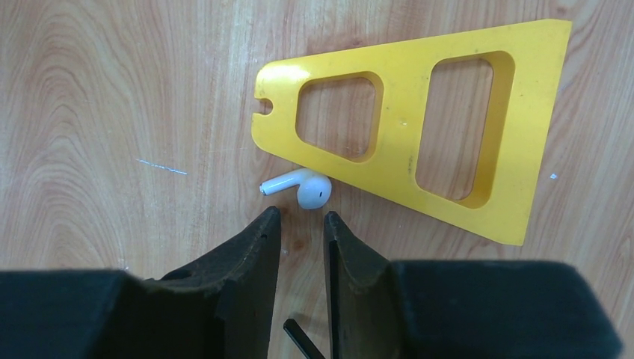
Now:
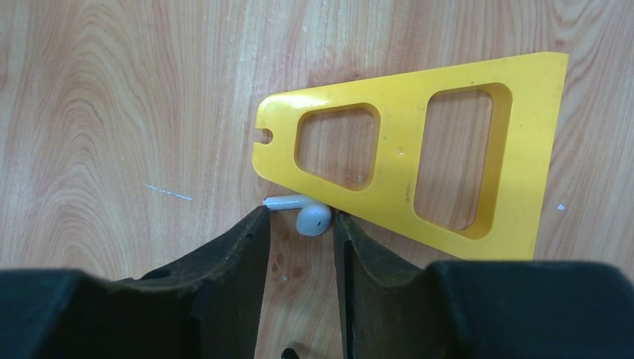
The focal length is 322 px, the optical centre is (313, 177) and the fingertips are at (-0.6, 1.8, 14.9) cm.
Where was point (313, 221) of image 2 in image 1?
[314, 193]
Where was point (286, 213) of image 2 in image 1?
[286, 190]
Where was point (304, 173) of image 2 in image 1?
[305, 144]
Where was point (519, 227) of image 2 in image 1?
[515, 196]
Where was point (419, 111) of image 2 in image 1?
[423, 81]
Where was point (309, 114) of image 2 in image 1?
[309, 84]
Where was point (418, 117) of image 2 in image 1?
[421, 87]
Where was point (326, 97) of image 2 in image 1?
[328, 65]
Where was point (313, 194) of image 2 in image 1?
[314, 166]
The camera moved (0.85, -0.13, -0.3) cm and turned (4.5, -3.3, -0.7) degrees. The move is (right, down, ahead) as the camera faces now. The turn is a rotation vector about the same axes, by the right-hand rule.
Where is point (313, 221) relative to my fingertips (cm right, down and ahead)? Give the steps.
Match in image 1: (314, 193)
Lens distortion: small
Without the rotation = (314, 193) rotated by (-4.5, 3.3, 0.7) degrees = (332, 219)
Shift in x = 332 - 313 = 19 px
Pixels from centre = 332 - 313 = 19 px
Depth = (focal length * move right - pixels from centre * move ahead) / shift = (322 * 0.85 - 19 * (-0.3)) / 19 = (273.7 - (-5.7)) / 19 = 279.4 / 19 = 14.7 cm
Right of the camera = (x - centre x) * depth / focal length = (313 - 313) * 14.7 / 322 = 0.0 cm
Down from the camera = (y - centre y) * depth / focal length = (221 - 177) * 14.7 / 322 = 2.0 cm
Offset = (right, down, depth) - fingertips = (0.0, 2.0, 14.7) - (-0.6, 1.8, 14.9) = (0.6, 0.2, -0.2) cm
Between the fingers? yes
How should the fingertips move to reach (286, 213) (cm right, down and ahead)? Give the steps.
Match in image 1: (286, 190)
Lens distortion: small
Without the rotation = (286, 190) rotated by (-4.5, 3.3, 0.7) degrees = (304, 215)
Shift in x = 304 - 286 = 18 px
Pixels from centre = 304 - 313 = -9 px
Depth = (focal length * move right - pixels from centre * move ahead) / shift = (322 * 0.85 - (-9) * (-0.3)) / 18 = (273.7 - 2.7) / 18 = 271 / 18 = 15.1 cm
Right of the camera = (x - centre x) * depth / focal length = (286 - 313) * 15.1 / 322 = -1.3 cm
Down from the camera = (y - centre y) * depth / focal length = (213 - 177) * 15.1 / 322 = 1.7 cm
Offset = (right, down, depth) - fingertips = (-1.3, 1.7, 15.1) - (-0.6, 1.8, 14.9) = (-0.7, -0.1, 0.2) cm
Between the fingers? yes
